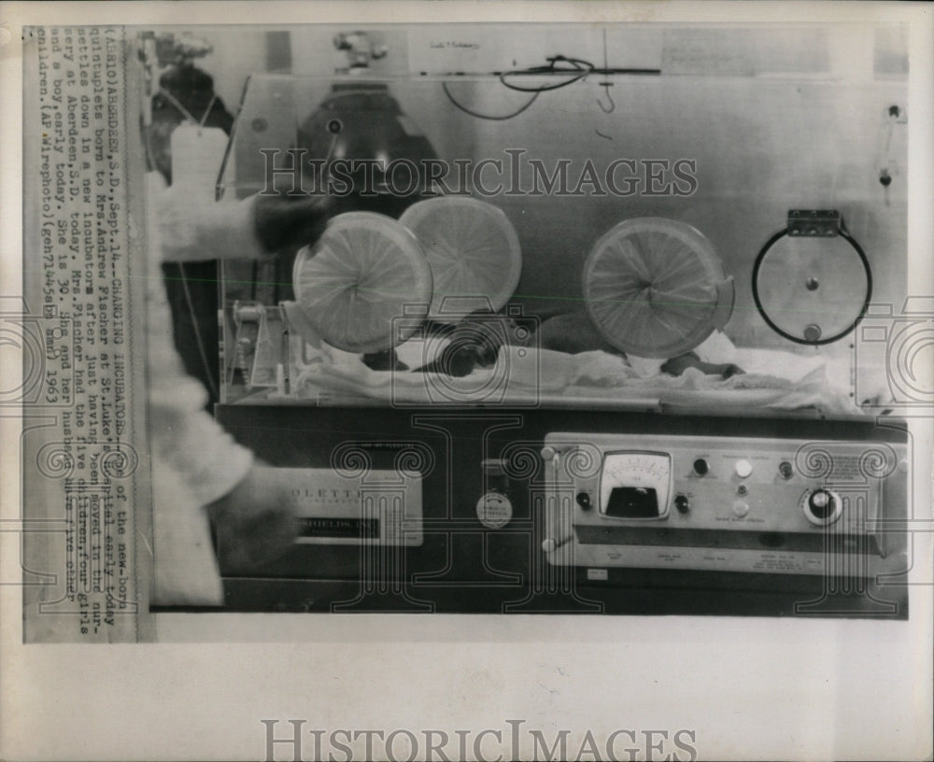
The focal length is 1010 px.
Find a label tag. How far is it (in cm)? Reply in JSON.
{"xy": [356, 507], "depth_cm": 134.7}
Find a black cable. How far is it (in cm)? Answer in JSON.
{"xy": [536, 91], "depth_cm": 133.7}
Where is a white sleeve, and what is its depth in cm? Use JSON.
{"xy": [203, 225], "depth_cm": 134.3}
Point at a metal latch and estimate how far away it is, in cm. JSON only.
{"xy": [814, 222], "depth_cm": 133.6}
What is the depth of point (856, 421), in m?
1.344
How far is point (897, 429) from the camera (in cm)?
134.6
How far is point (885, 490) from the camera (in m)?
1.349
